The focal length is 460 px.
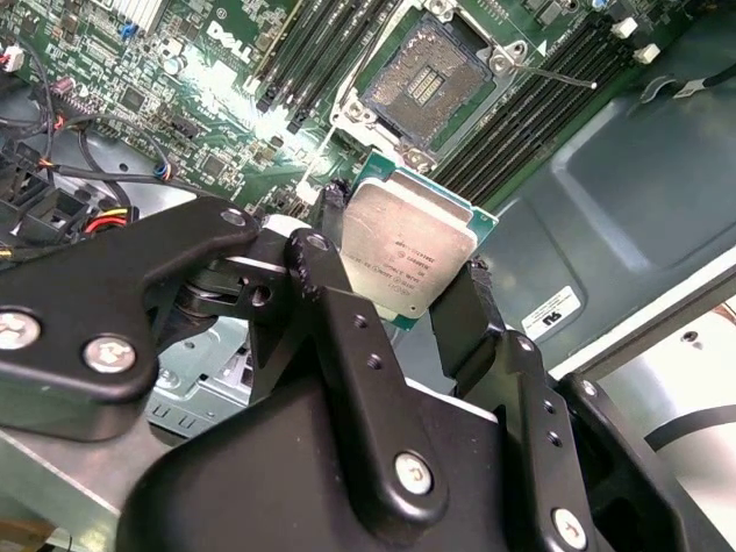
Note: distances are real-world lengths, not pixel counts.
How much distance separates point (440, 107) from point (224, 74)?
126 millimetres

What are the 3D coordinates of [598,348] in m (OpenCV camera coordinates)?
(0.091, 0.028, 0.181)

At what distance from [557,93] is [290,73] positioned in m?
0.155

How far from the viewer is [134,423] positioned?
2.50 inches

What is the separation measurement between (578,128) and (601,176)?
1.84 inches

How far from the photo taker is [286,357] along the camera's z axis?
0.097 metres

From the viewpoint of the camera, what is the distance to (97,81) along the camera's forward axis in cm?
26.5

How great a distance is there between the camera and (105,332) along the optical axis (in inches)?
2.50

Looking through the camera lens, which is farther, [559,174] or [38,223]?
[559,174]

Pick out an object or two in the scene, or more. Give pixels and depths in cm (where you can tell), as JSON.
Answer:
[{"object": "cpu", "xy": [408, 244], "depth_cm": 14.4}, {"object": "thin wire locking lever", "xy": [554, 76]}]

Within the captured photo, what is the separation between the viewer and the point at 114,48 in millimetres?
255

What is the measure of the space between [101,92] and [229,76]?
78 millimetres

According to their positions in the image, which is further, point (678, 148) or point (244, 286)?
point (678, 148)

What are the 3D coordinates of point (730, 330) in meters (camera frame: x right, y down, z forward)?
(0.292, 0.044, 0.368)

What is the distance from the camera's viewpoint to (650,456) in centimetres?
10.0

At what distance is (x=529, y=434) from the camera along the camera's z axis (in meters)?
0.085

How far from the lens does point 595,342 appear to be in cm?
18.0
